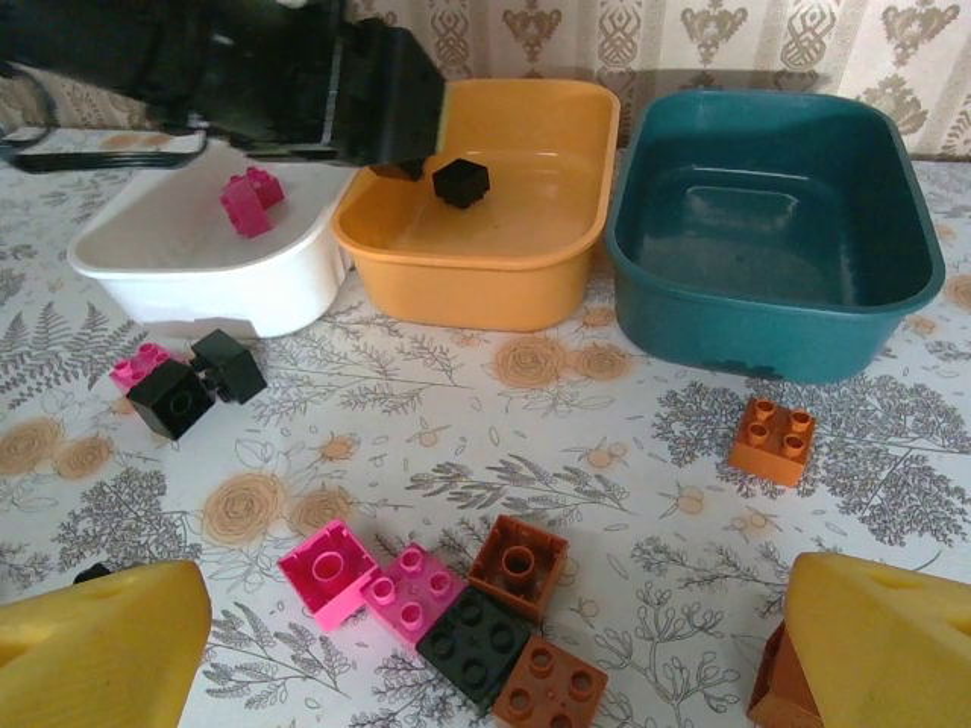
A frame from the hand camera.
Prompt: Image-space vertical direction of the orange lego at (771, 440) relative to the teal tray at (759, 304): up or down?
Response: Down

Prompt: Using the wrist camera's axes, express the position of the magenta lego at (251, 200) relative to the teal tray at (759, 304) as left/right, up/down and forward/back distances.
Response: Left by 30.9 cm / up by 9.7 cm / forward by 17.9 cm

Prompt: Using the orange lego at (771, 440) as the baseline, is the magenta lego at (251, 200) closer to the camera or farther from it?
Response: Farther

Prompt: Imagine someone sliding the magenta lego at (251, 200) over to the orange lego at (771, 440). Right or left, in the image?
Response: Right

